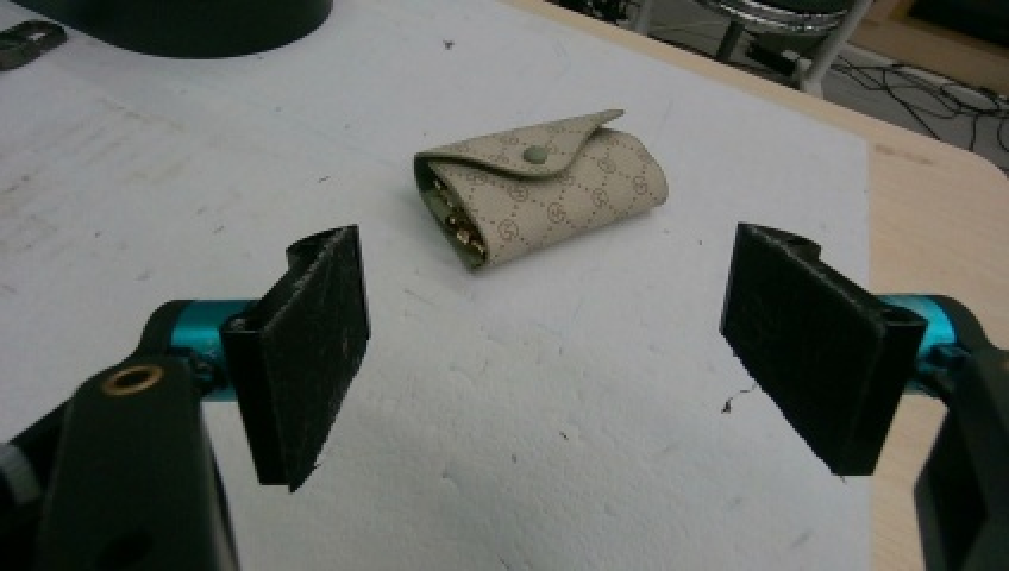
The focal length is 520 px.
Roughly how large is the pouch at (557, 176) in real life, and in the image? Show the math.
Actual size ≈ 10.3 cm
Endpoints: (435, 217), (643, 148)
Size in the image = sqrt((643 - 435)^2 + (217 - 148)^2) = 219 px
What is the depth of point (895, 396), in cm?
7.5
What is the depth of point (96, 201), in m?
0.214
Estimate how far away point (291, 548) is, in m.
0.145
